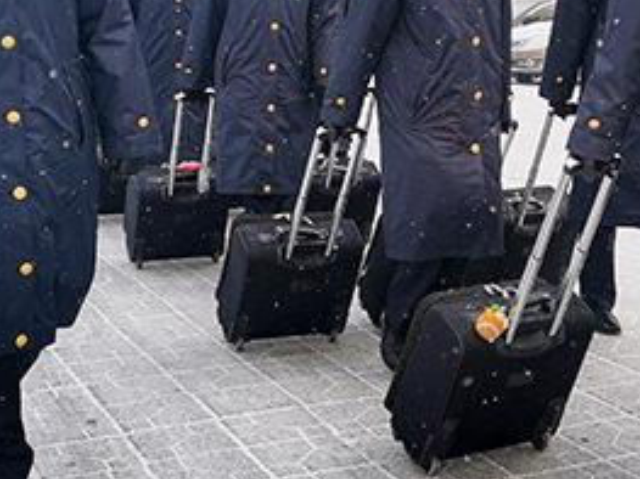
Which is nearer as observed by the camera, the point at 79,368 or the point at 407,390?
the point at 407,390

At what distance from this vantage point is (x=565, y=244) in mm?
5844

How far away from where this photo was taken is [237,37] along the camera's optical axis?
6512 millimetres

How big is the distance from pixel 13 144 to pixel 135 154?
0.38 meters

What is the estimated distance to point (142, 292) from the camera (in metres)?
6.78

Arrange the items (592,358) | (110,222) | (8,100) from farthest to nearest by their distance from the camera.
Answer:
(110,222) > (592,358) > (8,100)

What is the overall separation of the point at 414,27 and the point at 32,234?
6.35 ft

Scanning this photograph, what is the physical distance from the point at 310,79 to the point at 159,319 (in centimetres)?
143

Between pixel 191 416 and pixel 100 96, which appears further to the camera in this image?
pixel 191 416

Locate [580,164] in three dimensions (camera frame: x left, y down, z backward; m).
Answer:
(-0.73, -0.21, -3.57)

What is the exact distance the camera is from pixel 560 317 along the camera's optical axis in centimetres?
400

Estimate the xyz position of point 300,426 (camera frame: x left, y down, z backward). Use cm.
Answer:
(6, 65, -461)

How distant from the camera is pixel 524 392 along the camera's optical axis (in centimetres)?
409

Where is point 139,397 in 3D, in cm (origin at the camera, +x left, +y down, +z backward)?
(66, 58, -499)

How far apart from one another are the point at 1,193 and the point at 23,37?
17.1 inches

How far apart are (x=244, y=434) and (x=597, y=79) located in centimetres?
185

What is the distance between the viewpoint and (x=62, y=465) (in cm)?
433

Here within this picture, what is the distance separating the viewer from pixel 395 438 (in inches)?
173

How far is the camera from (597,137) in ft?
11.5

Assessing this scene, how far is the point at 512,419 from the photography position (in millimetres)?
4140

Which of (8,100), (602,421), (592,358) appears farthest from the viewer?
(592,358)

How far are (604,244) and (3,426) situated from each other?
2862 millimetres
